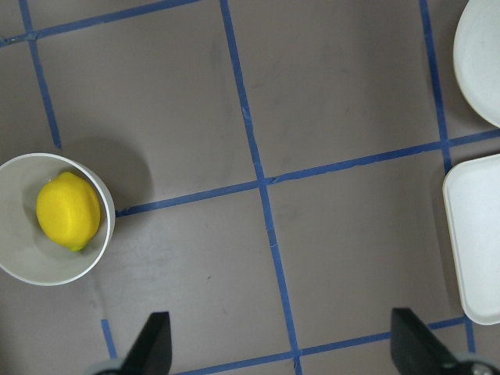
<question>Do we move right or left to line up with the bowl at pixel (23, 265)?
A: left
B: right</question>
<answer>A</answer>
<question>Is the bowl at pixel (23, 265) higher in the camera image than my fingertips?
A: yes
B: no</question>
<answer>A</answer>
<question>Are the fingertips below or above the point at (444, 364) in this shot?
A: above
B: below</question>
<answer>A</answer>
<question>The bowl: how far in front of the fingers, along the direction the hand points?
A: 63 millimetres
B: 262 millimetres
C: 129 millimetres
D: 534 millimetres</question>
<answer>B</answer>
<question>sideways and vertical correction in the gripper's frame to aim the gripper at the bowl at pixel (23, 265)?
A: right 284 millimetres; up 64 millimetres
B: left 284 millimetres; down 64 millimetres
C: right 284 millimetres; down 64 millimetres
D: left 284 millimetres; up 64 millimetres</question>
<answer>B</answer>
